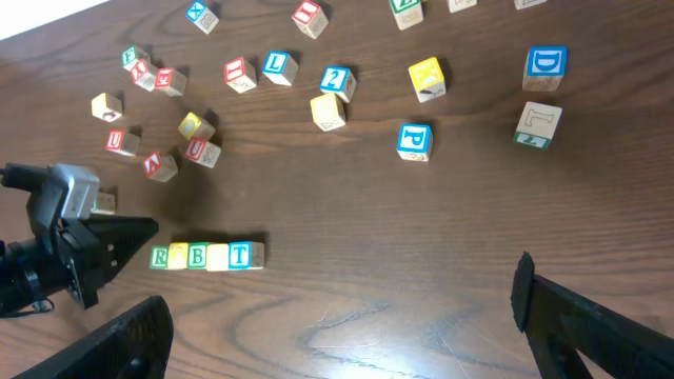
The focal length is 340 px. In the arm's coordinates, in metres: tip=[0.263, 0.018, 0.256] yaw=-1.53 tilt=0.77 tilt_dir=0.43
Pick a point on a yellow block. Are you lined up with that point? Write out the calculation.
Yellow block: at (424, 72)
Spot straight below the gripper: (427, 293)
Error right in the image ~ 0.016 m
Error up in the image ~ 0.221 m
Image right, in the arm's axes = (cos(yaw), sin(yaw)) = (cos(-1.53), sin(-1.53)) = (0.041, -0.999)
Image up, in the arm's axes = (-sin(yaw), cos(yaw)) = (0.999, 0.041)
Move = error right * image right + error up * image up = 0.016 * (0.041, -0.999) + 0.221 * (0.999, 0.041) = (0.221, -0.007) m
New position = tip + move = (0.263, 0.018) + (0.221, -0.007) = (0.484, 0.011) m
Length of the move = sqrt(0.221**2 + (-0.007)**2) = 0.221 m
Lined up (within 0.02 m)? 0.221 >= 0.02, so no
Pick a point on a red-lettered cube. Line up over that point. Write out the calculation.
Red-lettered cube: at (239, 72)
Spot straight below the gripper: (427, 293)
Error right in the image ~ -0.216 m
Error up in the image ~ 0.273 m
Image right, in the arm's axes = (cos(yaw), sin(yaw)) = (cos(-1.53), sin(-1.53)) = (0.041, -0.999)
Image up, in the arm's axes = (-sin(yaw), cos(yaw)) = (0.999, 0.041)
Move = error right * image right + error up * image up = -0.216 * (0.041, -0.999) + 0.273 * (0.999, 0.041) = (0.264, 0.227) m
New position = tip + move = (0.263, 0.018) + (0.264, 0.227) = (0.527, 0.245) m
Length of the move = sqrt(0.264**2 + 0.227**2) = 0.348 m
Lined up before the move (within 0.02 m)? 0.348 >= 0.02, so no
